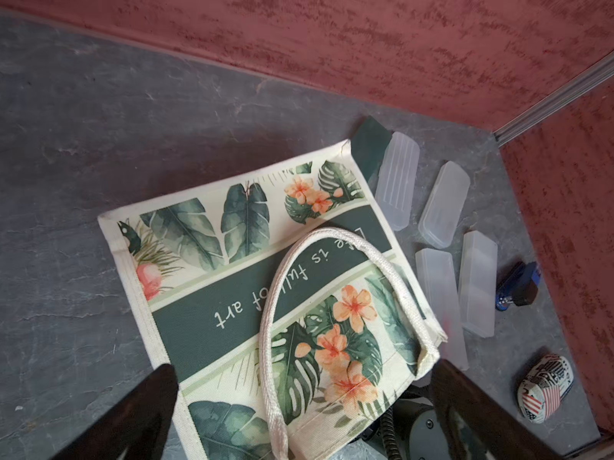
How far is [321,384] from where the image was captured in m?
0.237

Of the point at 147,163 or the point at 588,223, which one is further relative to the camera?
the point at 588,223

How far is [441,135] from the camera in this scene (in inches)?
26.30

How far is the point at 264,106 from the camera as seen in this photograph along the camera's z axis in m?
0.492

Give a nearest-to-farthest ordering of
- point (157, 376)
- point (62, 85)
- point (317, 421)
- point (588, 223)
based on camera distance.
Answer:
point (157, 376) < point (317, 421) < point (62, 85) < point (588, 223)

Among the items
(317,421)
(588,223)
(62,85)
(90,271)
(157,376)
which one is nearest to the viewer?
(157,376)

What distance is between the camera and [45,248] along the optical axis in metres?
0.307

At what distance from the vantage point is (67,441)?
26.6cm

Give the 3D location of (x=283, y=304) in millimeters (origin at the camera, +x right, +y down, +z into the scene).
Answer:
(-24, 68, 253)

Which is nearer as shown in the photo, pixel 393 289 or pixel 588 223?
pixel 393 289

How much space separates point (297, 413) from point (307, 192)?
21.2cm

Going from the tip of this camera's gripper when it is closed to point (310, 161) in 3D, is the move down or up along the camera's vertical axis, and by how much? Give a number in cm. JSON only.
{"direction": "up", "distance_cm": 13.2}

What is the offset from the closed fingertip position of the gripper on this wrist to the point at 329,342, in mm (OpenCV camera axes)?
(22, 51, 152)

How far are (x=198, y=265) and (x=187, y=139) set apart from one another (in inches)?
9.99

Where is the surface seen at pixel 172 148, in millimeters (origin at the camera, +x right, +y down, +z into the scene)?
(-211, -119, 402)

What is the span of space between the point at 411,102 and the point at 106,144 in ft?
2.124

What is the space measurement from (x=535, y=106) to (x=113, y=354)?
104.4 centimetres

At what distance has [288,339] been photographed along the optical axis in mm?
246

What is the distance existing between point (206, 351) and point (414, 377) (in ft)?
0.646

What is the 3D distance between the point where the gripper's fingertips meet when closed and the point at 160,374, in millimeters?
49

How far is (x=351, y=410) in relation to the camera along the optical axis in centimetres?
22.9

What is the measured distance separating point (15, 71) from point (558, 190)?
3.688 ft

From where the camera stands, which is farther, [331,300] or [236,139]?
[236,139]

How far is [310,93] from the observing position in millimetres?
546

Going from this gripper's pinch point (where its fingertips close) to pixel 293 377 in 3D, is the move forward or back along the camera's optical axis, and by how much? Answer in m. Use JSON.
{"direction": "forward", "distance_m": 0.141}

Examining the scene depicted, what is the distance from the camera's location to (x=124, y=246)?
23.1 cm

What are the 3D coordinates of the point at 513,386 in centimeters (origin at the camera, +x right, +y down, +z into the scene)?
(39.7, 28.2, 50.3)
